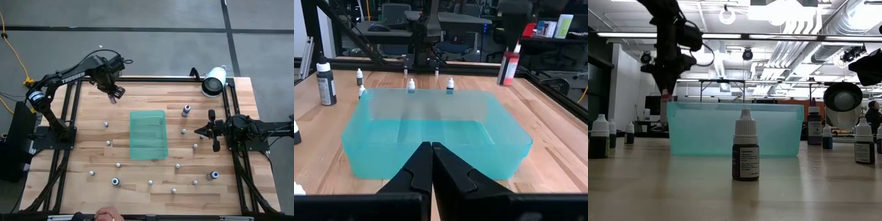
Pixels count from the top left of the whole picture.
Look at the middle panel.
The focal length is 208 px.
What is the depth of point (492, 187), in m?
0.060
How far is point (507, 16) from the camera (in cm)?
38.7
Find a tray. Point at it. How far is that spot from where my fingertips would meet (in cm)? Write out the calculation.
Where the fingertips would meet: pixel (432, 149), depth ≈ 10.9 cm
Tray: pixel (439, 132), depth ≈ 40.4 cm
Ahead = object depth - fingertip depth = 40.4 - 10.9 = 29.5 cm
Right of the fingertips ≈ 4.1 cm
Down from the fingertips ≈ 1.7 cm
Straight-line distance = √(ahead² + right² + down²) = √(29.5² + 4.1² + 1.7²) = 29.8 cm
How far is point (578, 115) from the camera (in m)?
0.479
